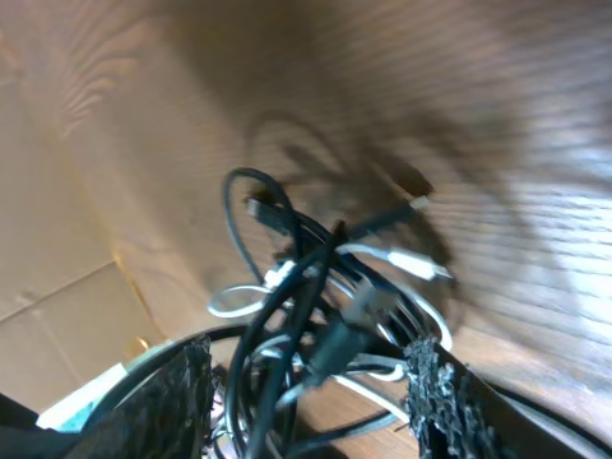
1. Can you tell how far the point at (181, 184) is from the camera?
Roughly 35.6 cm.
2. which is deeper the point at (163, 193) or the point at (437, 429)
The point at (163, 193).
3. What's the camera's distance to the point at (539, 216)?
Roughly 12.6 cm.
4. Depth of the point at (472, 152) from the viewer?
Roughly 13.2 cm.
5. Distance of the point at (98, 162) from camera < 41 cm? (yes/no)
No.
